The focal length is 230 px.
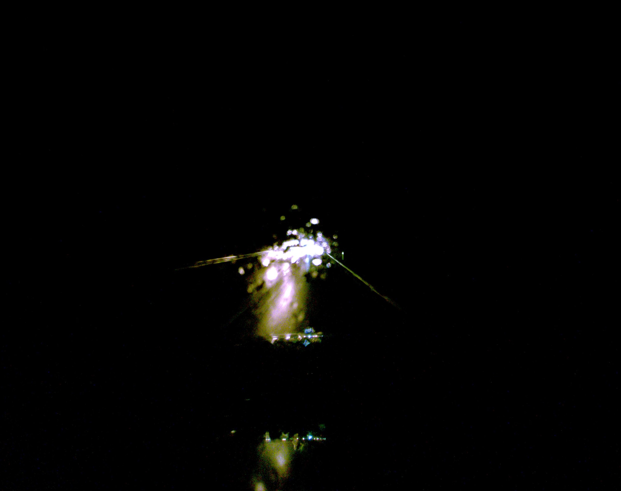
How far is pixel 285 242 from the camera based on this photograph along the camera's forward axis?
22.3 m

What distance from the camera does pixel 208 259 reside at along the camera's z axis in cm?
1295

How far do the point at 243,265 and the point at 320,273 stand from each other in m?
9.80

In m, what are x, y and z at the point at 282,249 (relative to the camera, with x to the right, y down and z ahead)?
(-3.09, 0.50, 22.33)

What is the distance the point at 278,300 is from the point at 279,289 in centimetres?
138

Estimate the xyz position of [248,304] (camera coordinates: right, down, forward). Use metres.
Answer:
(-1.69, 1.53, 5.93)

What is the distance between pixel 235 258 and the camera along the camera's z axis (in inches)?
689

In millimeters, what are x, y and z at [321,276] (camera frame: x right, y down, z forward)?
(335, 1532, 11064)

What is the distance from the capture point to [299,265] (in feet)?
55.0

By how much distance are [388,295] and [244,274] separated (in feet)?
25.4

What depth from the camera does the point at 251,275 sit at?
1133 cm

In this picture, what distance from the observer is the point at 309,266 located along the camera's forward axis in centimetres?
1590

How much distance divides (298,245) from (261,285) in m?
41.4

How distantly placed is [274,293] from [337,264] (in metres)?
11.3

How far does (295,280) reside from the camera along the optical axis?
9786 millimetres

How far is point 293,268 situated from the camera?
1461 centimetres

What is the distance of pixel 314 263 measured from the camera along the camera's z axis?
1890cm
